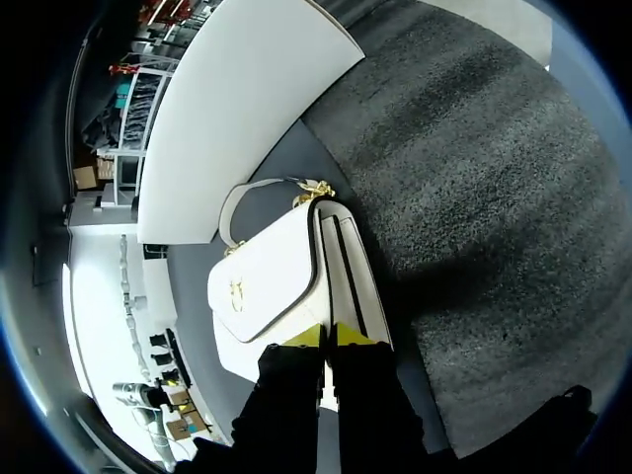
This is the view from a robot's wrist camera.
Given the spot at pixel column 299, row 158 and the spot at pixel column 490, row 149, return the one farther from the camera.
The spot at pixel column 299, row 158
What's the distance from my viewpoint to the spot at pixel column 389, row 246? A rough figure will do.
About 141 mm
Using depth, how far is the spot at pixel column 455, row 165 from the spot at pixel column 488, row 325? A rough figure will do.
About 104 mm
